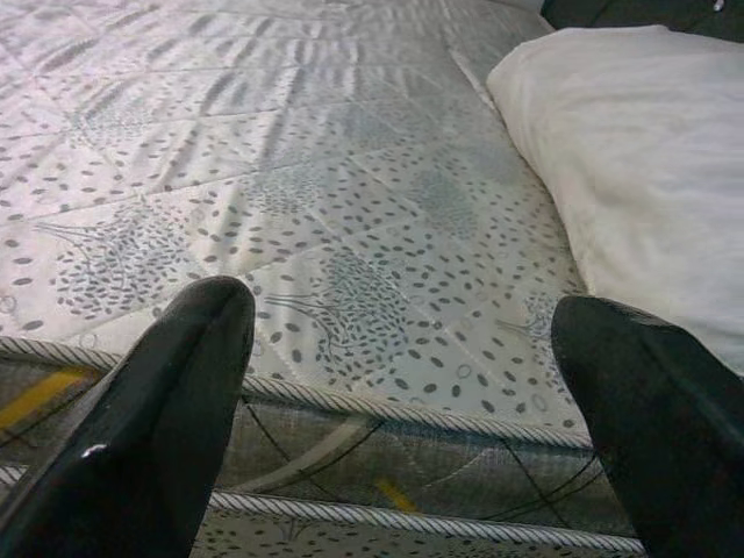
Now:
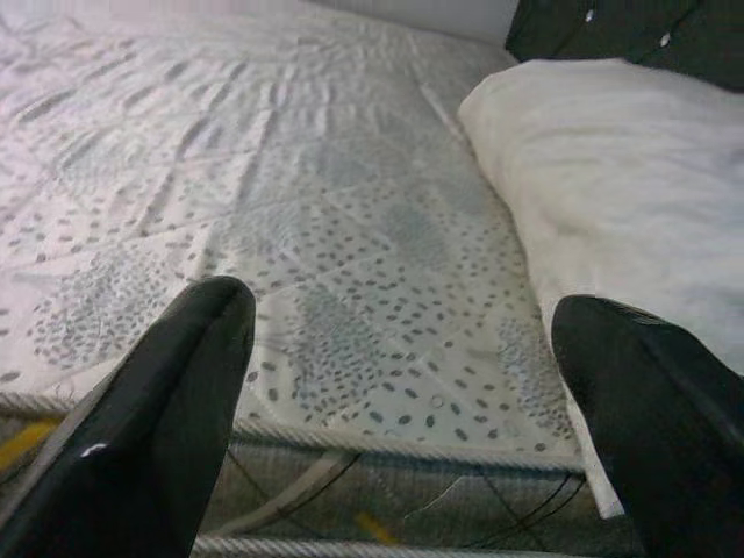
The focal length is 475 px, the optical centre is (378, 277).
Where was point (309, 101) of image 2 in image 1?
[337, 61]
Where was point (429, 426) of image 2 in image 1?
[455, 395]
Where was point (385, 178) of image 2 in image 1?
[414, 143]
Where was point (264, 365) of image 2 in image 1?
[288, 326]
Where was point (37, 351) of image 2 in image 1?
[61, 301]
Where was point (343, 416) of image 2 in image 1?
[368, 381]
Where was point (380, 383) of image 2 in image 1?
[406, 350]
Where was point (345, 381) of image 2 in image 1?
[371, 346]
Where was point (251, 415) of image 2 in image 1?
[274, 375]
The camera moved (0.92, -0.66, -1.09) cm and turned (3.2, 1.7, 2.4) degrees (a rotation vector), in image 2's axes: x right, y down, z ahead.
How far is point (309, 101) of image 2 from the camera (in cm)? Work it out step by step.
In image 1: (337, 61)
Lens distortion: small
Without the rotation = (337, 61) rotated by (-3.2, -1.7, -2.4) degrees = (316, 94)
Disparity in x = 316 − 309 = 7 px, too small to triangulate
Estimated depth ≈ 67.2 cm
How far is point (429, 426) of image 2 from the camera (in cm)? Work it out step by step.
In image 1: (455, 395)
Lens distortion: small
Without the rotation = (455, 395) rotated by (-3.2, -1.7, -2.4) degrees = (447, 420)
Disparity in x = 447 − 429 = 18 px
Pixels from centre = 447 − 378 = 69 px
Depth = (focal length × move right − pixels from centre × move ahead) / disparity = (475 × 0.92 − 69 × (-1.09)) / 18 = (437 − (-75.21)) / 18 = 512.21 / 18 = 28.5 cm
